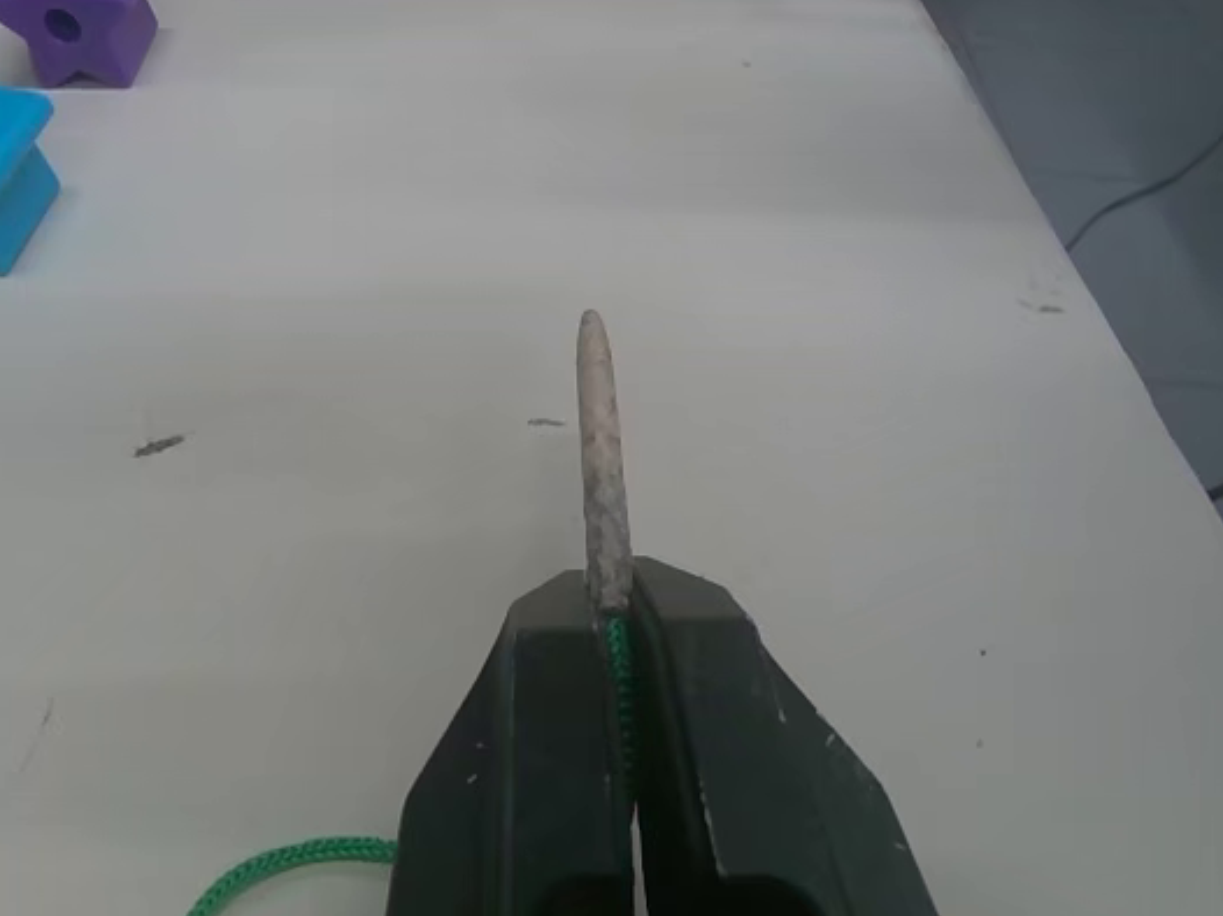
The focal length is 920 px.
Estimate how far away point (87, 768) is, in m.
0.118
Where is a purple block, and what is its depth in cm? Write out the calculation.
Pixel: (80, 12)
Opposite edges: (1, 20), (156, 20)
Size in the image = 156 - 1 = 155 px
Real size: about 3.7 cm
Depth = focal length * real size / size in the image = 920 * 3.7 / 155 = 22.0 cm
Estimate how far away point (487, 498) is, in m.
0.144
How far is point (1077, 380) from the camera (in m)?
0.161
